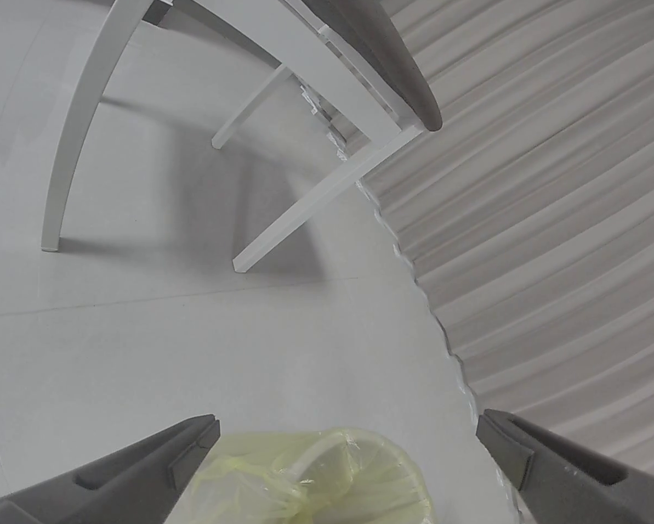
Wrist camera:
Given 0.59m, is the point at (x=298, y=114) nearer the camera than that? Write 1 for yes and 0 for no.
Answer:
0
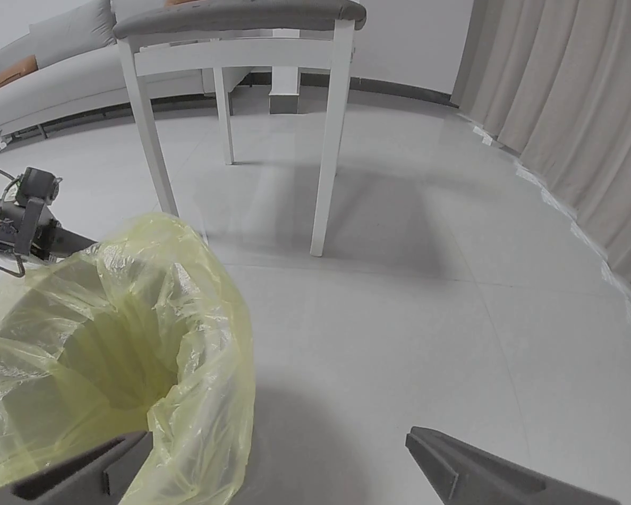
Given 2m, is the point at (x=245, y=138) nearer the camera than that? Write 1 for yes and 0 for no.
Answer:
1
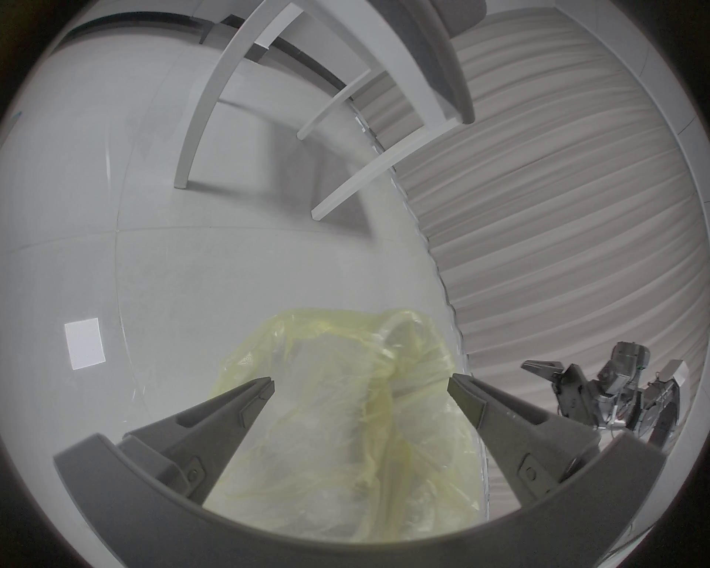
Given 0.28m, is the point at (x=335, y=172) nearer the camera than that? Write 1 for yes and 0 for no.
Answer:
0
